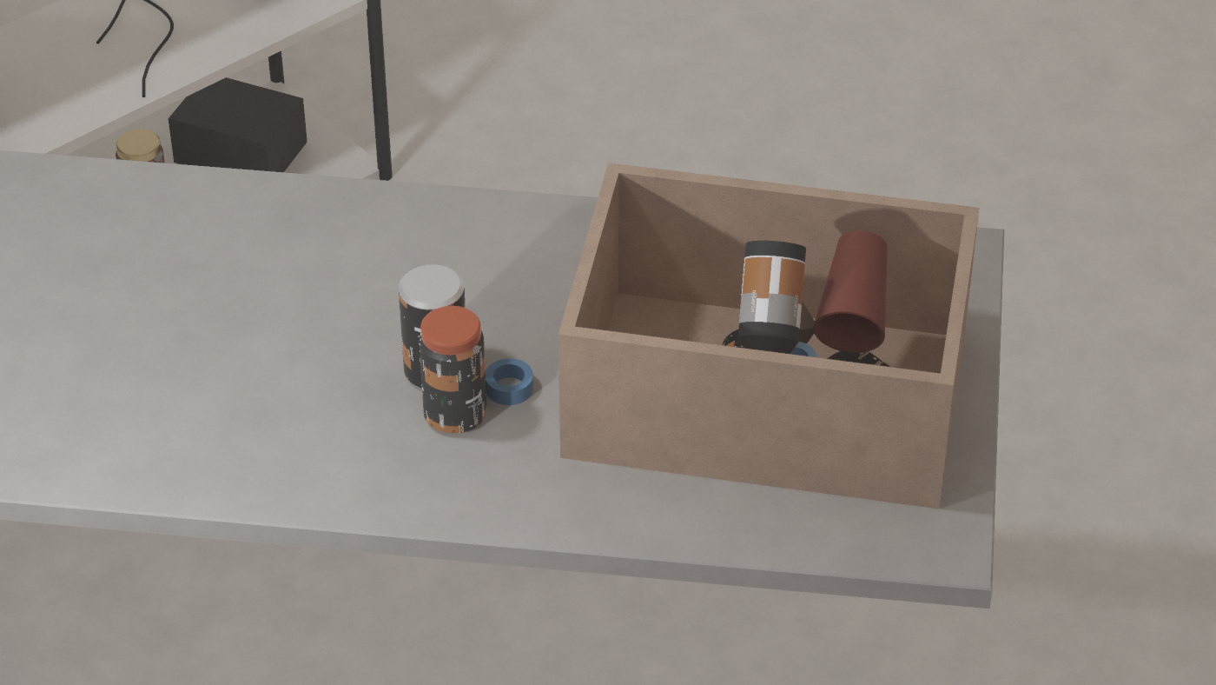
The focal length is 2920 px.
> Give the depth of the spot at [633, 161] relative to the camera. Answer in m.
4.21 m
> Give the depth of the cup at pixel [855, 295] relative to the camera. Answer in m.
2.88 m
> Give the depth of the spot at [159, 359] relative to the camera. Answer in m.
3.03 m
